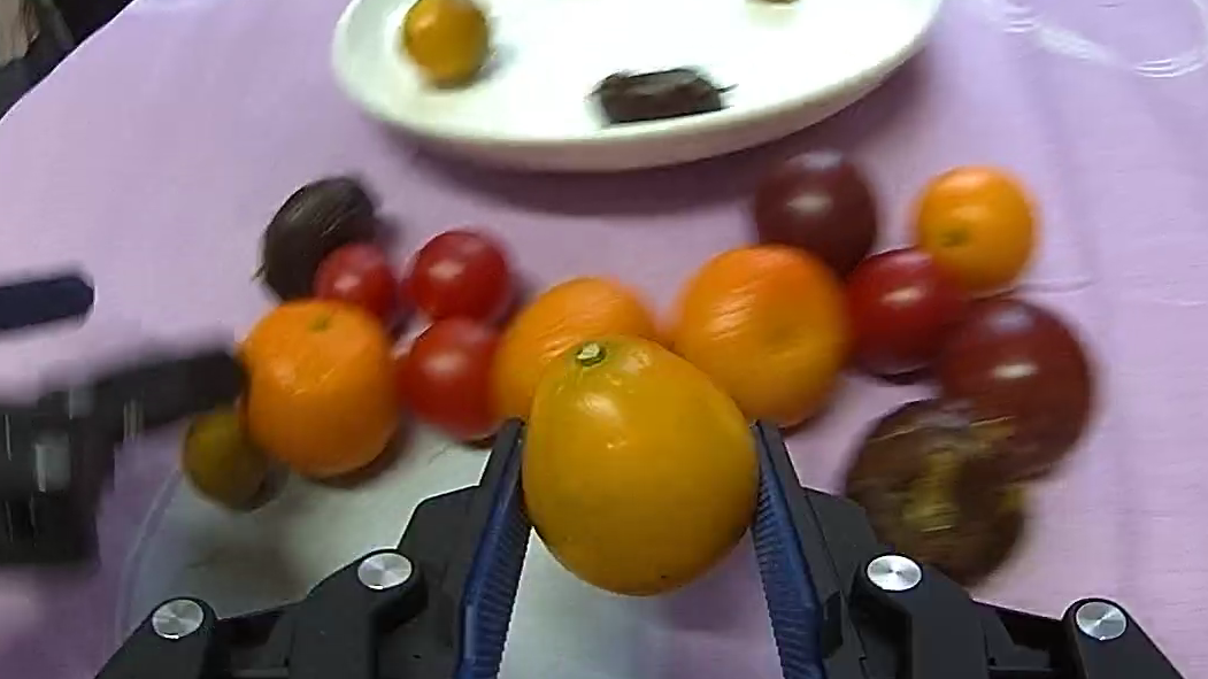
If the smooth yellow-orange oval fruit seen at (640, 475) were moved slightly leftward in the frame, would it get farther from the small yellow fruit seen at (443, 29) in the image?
no

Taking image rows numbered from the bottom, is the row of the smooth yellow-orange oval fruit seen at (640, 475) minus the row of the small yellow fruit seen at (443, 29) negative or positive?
negative

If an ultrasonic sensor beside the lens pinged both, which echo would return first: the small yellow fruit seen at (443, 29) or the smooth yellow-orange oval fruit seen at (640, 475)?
the smooth yellow-orange oval fruit

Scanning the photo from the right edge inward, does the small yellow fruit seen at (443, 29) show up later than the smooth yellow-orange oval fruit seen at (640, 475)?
yes

